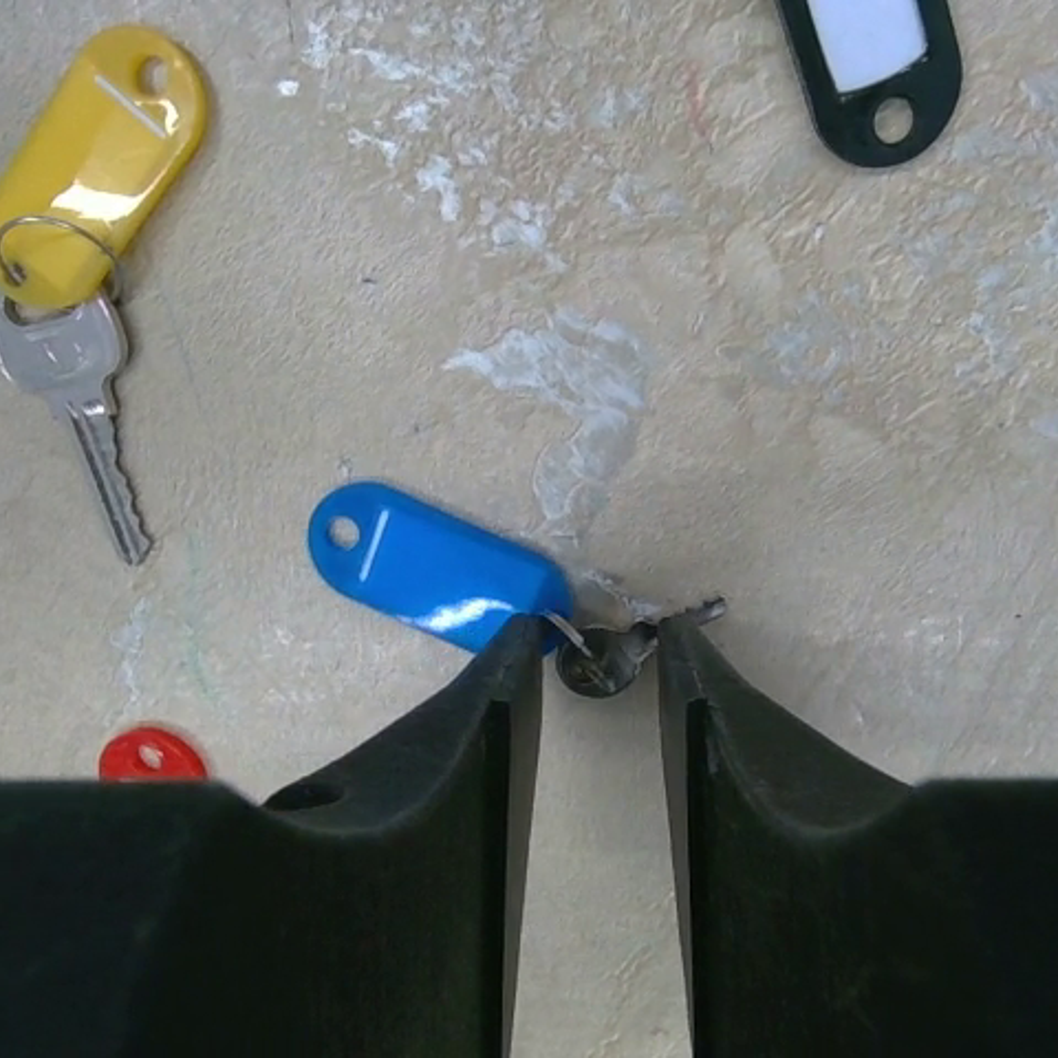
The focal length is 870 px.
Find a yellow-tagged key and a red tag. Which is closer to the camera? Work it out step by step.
Yellow-tagged key: at (117, 131), depth ~ 13.5 cm
Red tag: at (142, 754), depth ~ 17.2 cm
Depths: 13.5 < 17.2
Closer to the camera: yellow-tagged key
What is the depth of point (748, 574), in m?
0.150
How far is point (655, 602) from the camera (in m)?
0.153
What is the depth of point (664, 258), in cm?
13.7
